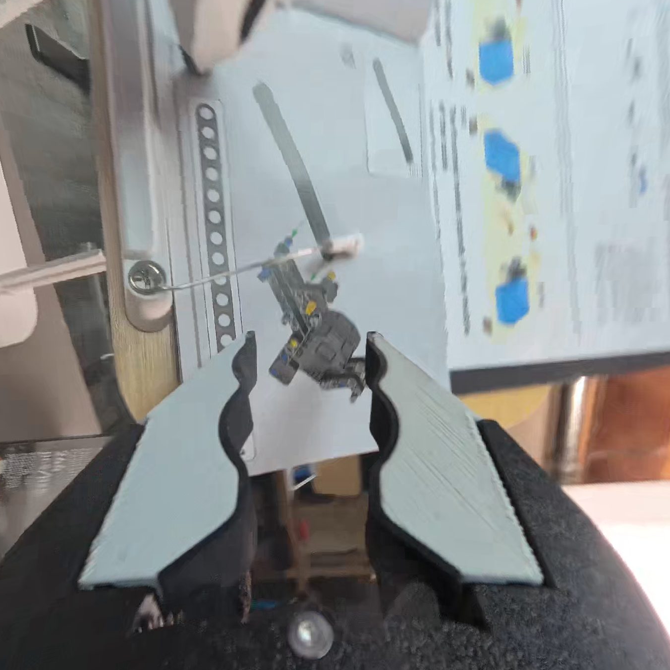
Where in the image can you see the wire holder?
(249, 269)

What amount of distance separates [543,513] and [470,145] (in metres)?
0.20

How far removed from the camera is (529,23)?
23.7cm

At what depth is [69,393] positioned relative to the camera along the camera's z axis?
1.046ft

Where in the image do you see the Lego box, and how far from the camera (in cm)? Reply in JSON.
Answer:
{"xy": [33, 467], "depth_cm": 21.5}

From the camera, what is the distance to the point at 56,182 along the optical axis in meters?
1.39

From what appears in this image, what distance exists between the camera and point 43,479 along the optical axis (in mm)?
213

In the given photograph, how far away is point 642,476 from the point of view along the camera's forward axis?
3136 millimetres

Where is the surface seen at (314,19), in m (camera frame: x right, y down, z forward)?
(-0.010, -0.129, 0.182)

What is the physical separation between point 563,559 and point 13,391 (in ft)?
1.08

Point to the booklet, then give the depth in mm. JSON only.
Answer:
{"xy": [353, 158], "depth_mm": 191}

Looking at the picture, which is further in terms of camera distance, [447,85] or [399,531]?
[447,85]

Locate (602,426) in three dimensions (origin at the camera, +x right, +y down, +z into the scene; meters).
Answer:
(2.298, 0.821, 3.541)

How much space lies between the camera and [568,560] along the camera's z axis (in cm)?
6.3

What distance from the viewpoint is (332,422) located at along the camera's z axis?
17.4 cm

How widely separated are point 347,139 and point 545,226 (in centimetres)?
13.5

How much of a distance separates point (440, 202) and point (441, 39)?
0.241 feet

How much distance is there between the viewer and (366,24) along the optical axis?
0.19 m

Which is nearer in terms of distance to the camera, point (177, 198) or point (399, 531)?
point (399, 531)

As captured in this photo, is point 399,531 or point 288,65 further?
point 288,65
